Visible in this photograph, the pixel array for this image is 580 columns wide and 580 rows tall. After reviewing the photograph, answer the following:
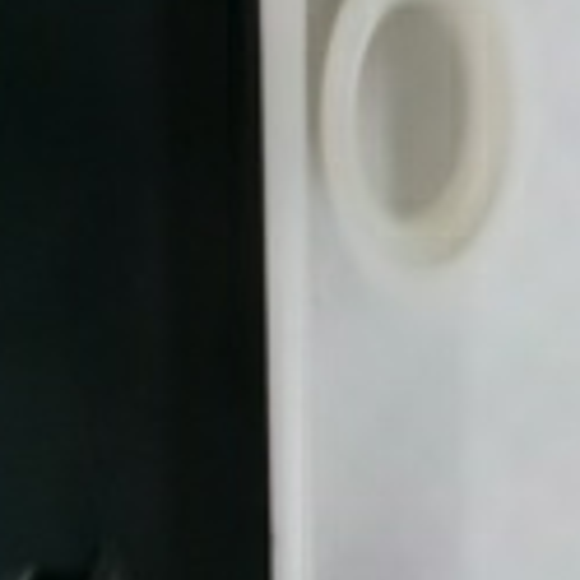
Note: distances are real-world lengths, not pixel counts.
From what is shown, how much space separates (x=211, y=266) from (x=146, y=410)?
2.0 cm

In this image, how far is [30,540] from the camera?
0.489 feet

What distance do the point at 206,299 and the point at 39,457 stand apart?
0.04m

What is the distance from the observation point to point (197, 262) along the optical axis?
14.2cm

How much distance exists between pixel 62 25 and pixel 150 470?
4.9 centimetres

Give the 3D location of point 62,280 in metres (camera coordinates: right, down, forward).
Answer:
(-0.042, -0.001, 0.143)

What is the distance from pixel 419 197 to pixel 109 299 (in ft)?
0.20

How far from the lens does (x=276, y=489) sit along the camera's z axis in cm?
12.3

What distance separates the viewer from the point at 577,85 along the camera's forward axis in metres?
0.14

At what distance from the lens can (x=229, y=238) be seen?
141 millimetres

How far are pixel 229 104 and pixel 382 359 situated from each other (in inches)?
1.57

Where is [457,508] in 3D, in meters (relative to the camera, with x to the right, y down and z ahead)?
(0.033, 0.025, 0.144)

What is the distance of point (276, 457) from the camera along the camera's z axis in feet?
0.40

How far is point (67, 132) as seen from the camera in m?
0.14

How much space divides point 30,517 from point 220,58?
6.1cm

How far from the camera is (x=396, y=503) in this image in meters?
0.14

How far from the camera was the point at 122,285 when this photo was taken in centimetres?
14.3

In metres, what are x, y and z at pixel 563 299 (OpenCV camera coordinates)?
(0.054, 0.001, 0.139)
